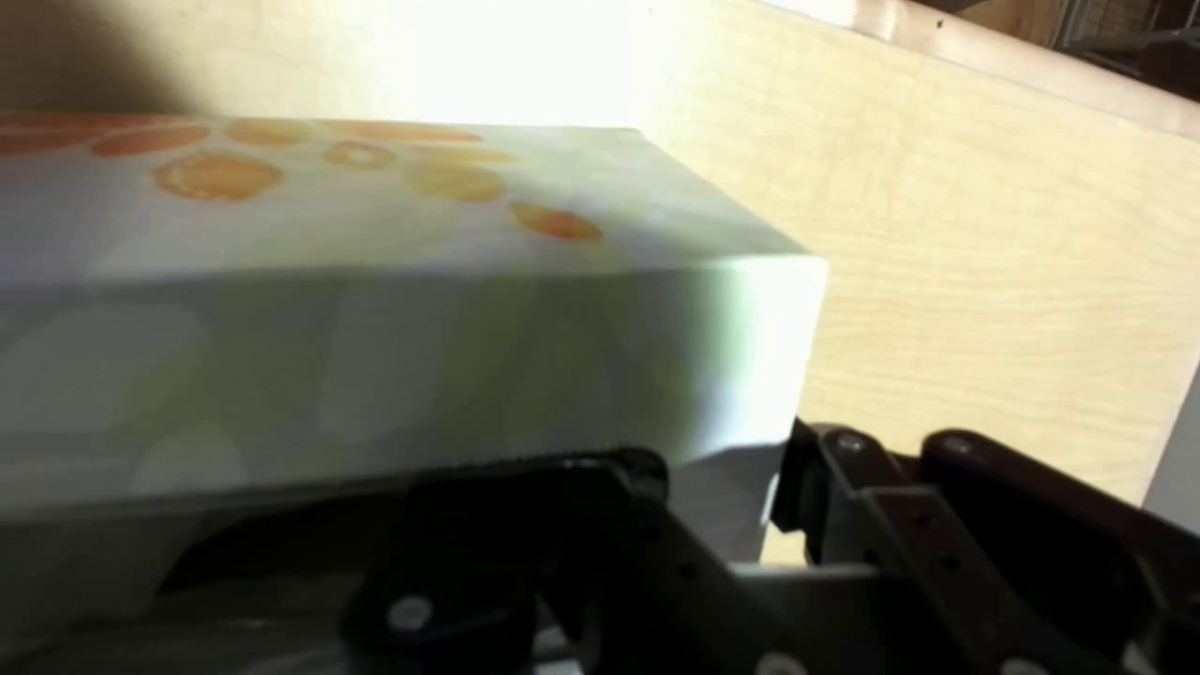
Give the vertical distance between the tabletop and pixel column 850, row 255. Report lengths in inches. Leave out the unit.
0.0

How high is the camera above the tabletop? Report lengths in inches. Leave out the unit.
11.6

